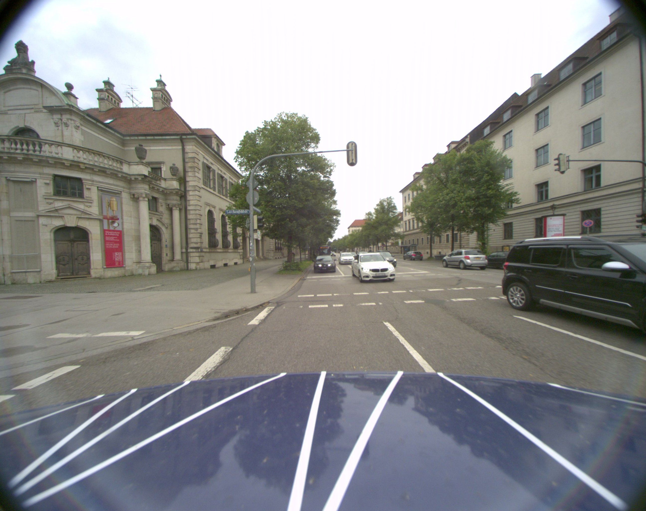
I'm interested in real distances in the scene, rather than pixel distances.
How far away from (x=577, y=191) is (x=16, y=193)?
4370 cm

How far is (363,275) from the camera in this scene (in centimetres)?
1194

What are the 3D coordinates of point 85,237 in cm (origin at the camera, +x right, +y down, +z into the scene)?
(-1506, -129, 1431)

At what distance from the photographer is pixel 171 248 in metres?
20.5

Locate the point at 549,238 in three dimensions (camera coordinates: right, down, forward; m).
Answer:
(20.57, -1.81, 20.75)

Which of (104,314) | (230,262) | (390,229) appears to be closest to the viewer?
(104,314)

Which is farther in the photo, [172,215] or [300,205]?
[172,215]

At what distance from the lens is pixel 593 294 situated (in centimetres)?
373

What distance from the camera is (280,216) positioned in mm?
15816

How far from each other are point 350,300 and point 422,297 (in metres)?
2.44

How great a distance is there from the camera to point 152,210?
62.7ft

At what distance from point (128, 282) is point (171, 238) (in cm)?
731

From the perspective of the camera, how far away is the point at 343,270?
19.7m

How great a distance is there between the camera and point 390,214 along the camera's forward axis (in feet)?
184

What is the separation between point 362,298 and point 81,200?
1813 centimetres

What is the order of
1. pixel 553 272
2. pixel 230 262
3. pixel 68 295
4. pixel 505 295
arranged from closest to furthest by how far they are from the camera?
pixel 553 272 < pixel 505 295 < pixel 68 295 < pixel 230 262

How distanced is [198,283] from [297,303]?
862 cm

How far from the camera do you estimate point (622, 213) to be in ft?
63.0

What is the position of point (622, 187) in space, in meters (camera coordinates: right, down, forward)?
(25.21, -5.95, 19.19)

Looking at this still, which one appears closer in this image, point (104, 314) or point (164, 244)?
point (104, 314)

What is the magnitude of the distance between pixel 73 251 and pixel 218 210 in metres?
12.6

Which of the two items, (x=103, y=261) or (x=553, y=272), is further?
(x=103, y=261)

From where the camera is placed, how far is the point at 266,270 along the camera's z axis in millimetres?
21518
